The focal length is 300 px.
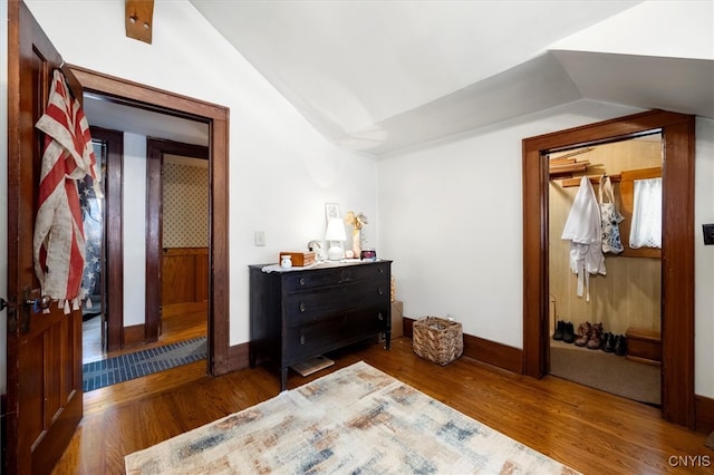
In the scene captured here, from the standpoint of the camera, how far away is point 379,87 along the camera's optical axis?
229 centimetres

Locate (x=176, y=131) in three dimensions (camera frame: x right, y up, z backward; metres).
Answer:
(-1.88, 1.11, -3.08)

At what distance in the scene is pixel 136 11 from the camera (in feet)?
6.52

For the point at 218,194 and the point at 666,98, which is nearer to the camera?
the point at 666,98

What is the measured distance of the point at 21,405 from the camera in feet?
3.86

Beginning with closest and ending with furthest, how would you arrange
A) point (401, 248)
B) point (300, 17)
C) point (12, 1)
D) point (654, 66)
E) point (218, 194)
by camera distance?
point (12, 1) < point (654, 66) < point (300, 17) < point (218, 194) < point (401, 248)

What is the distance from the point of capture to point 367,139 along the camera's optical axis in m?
3.10

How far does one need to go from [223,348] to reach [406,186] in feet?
7.93

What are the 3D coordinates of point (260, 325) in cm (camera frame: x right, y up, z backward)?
(-80, -73, -245)

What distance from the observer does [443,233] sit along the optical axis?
3.01m

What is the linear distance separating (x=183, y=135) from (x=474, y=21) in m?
2.99

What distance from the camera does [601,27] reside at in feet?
4.58

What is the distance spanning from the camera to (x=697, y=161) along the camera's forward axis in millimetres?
1743

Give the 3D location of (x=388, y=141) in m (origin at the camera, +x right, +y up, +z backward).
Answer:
(0.34, 1.02, -3.12)

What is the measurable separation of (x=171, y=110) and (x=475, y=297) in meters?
2.98

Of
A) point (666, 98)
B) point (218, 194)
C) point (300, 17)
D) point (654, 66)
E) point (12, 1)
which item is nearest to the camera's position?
point (12, 1)

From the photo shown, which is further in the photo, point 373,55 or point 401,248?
point 401,248

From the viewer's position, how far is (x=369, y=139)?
10.2 feet

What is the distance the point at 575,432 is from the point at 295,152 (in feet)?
9.72

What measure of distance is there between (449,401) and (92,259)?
149 inches

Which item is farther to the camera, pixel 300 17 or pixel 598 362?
pixel 598 362

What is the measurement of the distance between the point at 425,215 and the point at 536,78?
1.57 m

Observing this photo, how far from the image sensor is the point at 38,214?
127cm
